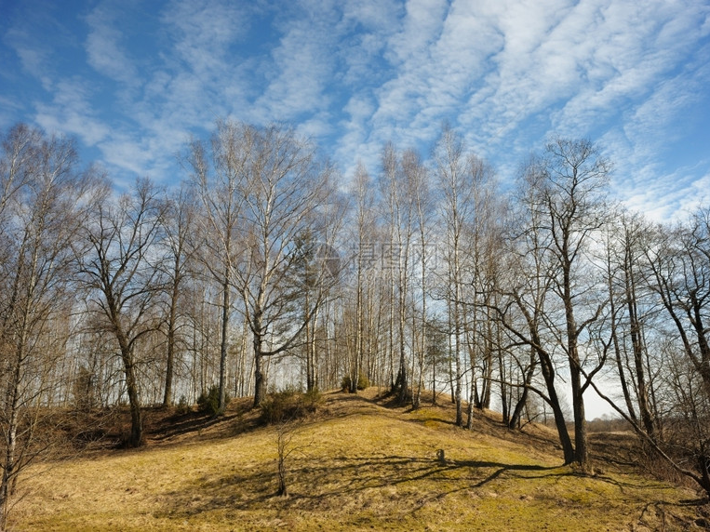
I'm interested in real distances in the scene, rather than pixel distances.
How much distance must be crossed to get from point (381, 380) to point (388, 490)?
2477 cm

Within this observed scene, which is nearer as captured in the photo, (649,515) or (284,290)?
(649,515)

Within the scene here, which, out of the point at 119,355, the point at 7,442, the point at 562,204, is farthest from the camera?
the point at 119,355

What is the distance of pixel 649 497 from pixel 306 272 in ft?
55.6

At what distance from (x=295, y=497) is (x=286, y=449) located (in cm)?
296

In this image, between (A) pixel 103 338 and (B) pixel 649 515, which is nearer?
(B) pixel 649 515

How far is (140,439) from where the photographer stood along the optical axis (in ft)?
56.3

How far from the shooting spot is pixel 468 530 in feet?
27.5

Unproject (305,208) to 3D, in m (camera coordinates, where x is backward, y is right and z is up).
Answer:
(-18.33, -2.14, 2.50)

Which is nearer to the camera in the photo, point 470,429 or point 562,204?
point 562,204

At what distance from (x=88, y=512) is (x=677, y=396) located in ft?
56.1

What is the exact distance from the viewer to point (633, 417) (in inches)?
559

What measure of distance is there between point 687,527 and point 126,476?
1407 centimetres

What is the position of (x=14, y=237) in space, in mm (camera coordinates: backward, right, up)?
(-12753, -10110, 846)

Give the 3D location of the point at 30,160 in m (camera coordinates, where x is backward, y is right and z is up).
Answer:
(-14.81, -11.21, 3.65)

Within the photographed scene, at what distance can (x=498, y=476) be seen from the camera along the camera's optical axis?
1112 centimetres

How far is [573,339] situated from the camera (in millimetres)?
11889

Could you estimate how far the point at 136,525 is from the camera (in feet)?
29.2

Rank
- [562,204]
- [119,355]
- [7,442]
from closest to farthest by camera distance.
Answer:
1. [7,442]
2. [562,204]
3. [119,355]

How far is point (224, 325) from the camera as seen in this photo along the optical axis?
1859 cm

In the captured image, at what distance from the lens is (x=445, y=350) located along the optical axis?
2068 cm

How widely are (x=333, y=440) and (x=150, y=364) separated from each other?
9.45 m

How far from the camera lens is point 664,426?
534 inches
